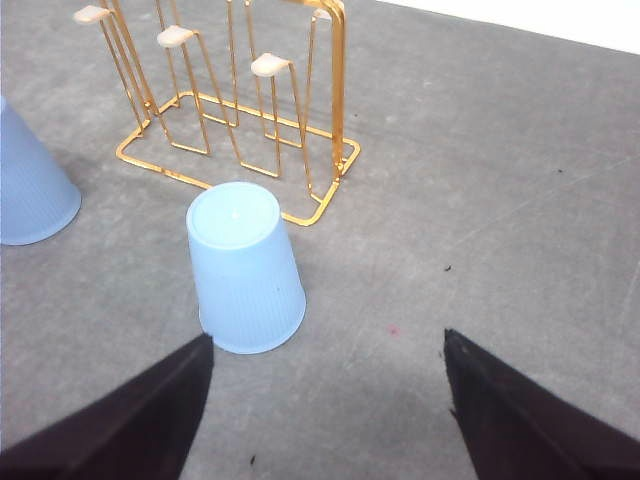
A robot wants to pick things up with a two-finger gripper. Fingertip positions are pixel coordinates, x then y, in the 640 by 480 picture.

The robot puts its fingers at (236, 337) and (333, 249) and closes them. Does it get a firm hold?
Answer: No

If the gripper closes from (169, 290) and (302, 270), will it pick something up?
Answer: No

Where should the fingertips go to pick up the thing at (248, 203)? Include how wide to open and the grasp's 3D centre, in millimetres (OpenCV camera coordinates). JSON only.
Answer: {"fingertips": [[177, 270], [303, 240]], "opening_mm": 83, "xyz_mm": [-56, 11, 293]}

